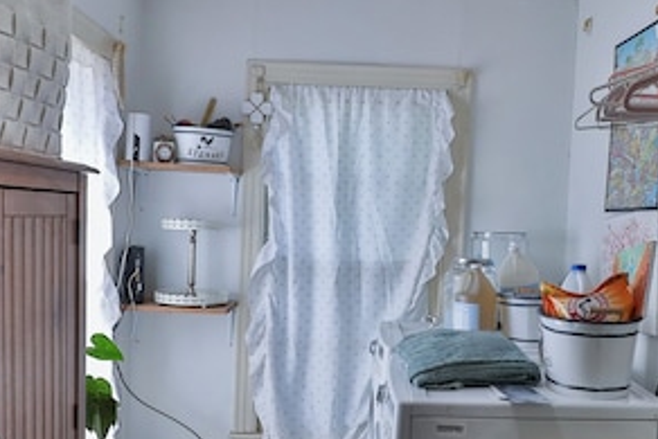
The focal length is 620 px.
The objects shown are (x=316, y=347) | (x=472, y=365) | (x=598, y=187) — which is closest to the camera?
(x=472, y=365)

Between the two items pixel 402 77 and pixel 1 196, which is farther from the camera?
pixel 402 77

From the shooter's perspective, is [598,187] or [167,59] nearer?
[598,187]

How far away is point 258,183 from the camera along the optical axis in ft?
9.03

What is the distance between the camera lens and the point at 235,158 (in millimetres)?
2765

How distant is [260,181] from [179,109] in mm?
473

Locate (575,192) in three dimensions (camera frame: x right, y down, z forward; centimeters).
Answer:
(106, -12, 259)

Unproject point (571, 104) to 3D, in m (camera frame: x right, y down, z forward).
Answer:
(1.09, -0.52, 2.70)

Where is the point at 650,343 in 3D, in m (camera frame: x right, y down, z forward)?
(0.98, 0.38, 1.83)

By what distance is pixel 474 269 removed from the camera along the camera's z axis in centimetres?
224

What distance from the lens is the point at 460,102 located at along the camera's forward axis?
8.93ft

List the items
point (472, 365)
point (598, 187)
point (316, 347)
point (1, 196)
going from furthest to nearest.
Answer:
point (316, 347) > point (598, 187) > point (472, 365) > point (1, 196)

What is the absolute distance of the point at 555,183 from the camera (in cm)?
271

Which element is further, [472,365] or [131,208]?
[131,208]

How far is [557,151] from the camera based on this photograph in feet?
8.90

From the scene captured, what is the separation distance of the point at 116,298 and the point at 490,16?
6.46 ft

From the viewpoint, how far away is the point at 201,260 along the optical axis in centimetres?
278

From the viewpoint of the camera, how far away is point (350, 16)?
2717 mm

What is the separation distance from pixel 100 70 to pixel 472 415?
1.80m

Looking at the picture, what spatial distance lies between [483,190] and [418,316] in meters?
0.63

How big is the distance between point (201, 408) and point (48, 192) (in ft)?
6.09

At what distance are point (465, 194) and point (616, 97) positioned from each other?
138 centimetres

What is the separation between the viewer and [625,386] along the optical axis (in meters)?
1.56
